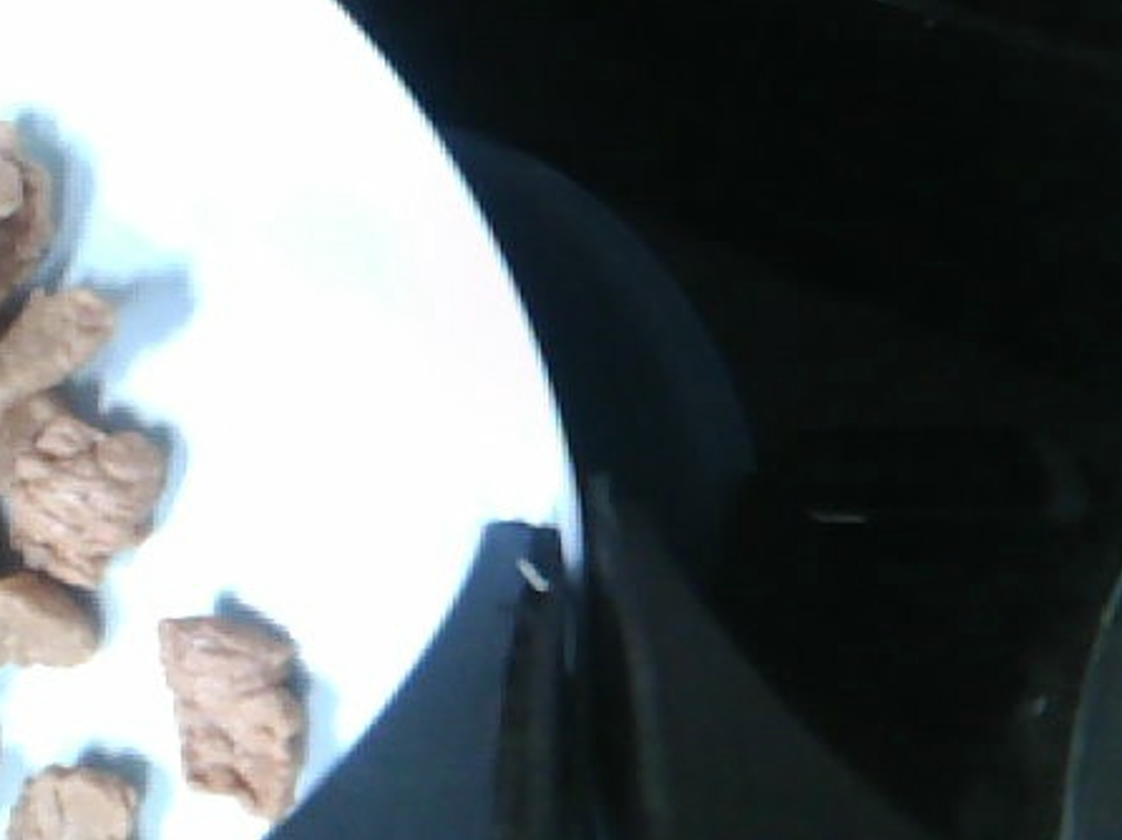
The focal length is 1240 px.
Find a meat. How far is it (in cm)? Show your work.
Location: (240, 715)
Opposite edges: (224, 620), (249, 809)
Apparent span = sqrt((249 - 224)**2 + (809 - 620)**2) = 191 px
Real span ~ 2.0 cm
Distance = focal length * real span / apparent span = 1240 * 2.0 / 191 = 13.0 cm
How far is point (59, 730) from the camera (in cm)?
14.7
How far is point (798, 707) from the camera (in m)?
0.157
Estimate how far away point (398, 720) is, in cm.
8.0
